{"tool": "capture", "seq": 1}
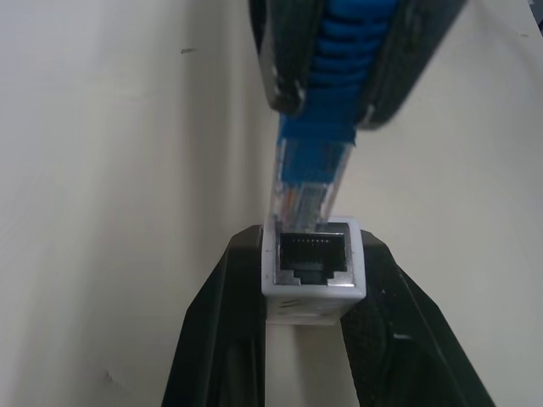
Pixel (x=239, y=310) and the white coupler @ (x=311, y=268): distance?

roughly 0.018 metres

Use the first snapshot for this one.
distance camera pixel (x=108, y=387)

Pixel (x=108, y=387) sits about 0.084 metres away.

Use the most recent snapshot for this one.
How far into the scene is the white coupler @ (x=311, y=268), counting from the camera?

Somewhere near 0.070 metres.

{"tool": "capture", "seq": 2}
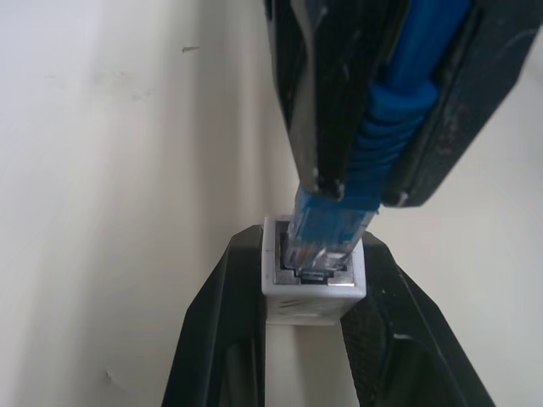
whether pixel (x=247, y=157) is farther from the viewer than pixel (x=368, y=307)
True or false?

true

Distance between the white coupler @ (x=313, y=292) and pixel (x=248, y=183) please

Close to 0.052 metres.

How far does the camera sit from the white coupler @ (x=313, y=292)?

0.068 metres.

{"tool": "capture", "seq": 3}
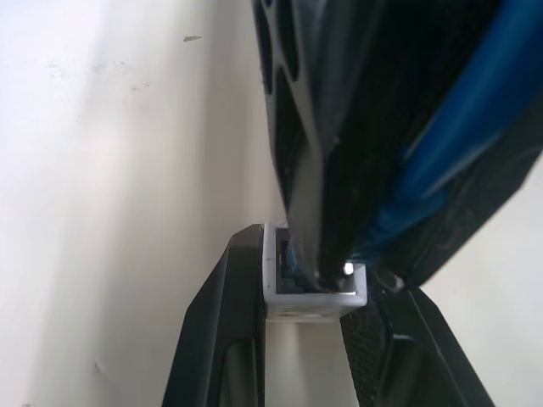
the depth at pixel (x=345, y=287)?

Estimated at 0.071 metres.

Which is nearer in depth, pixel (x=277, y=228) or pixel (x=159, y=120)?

Pixel (x=277, y=228), I think.

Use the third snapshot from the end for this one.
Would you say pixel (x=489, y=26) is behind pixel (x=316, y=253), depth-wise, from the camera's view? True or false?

true

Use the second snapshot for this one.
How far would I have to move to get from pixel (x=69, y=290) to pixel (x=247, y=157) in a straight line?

Around 0.067 metres, point to point.

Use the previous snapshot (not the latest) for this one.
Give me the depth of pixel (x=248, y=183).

0.111 metres from the camera.

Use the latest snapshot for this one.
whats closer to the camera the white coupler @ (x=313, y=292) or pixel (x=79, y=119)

The white coupler @ (x=313, y=292) is closer.

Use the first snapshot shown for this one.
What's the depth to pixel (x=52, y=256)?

Pixel (x=52, y=256) sits about 0.095 metres away.

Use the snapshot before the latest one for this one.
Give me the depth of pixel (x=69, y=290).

0.092 metres, roughly.

